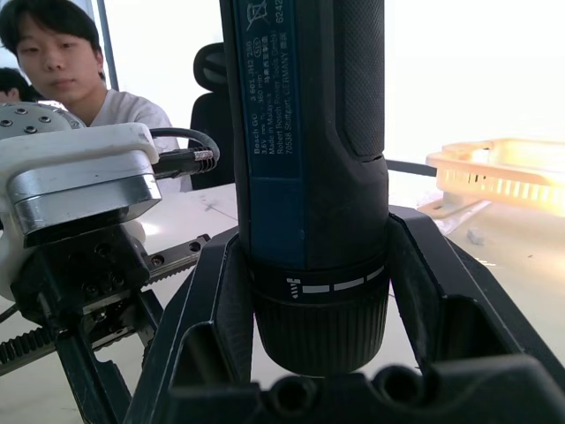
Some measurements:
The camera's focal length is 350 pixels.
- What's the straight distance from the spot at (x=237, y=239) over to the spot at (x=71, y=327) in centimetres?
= 8.5
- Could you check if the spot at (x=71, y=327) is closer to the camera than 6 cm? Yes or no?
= No.
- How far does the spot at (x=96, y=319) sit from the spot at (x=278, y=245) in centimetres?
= 10.8
